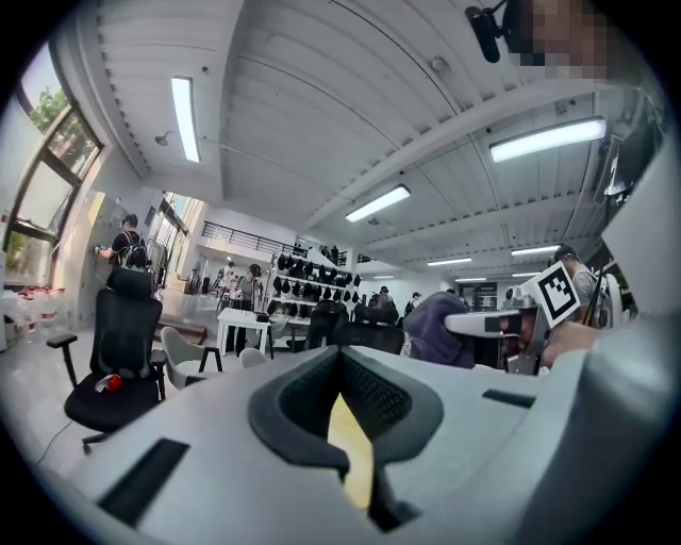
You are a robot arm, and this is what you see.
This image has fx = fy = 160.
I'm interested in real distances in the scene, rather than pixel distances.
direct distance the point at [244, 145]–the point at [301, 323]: 305 cm
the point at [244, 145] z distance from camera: 168 cm
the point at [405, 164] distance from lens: 158 cm
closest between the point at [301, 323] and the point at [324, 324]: the point at [324, 324]
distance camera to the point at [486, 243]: 318 cm
